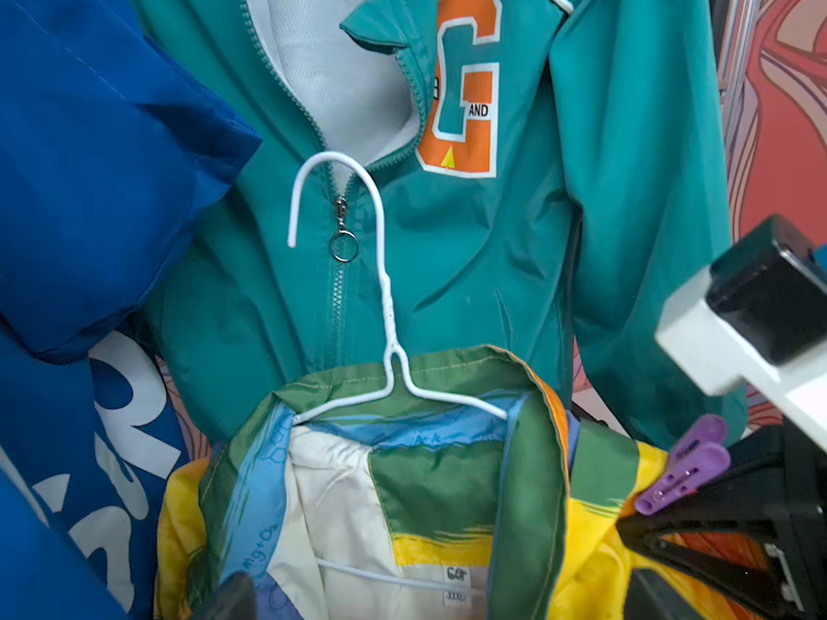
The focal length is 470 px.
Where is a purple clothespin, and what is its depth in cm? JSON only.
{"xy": [682, 466], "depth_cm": 19.1}
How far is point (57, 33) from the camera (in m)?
0.162
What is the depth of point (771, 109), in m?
0.678
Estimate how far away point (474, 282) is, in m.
0.316
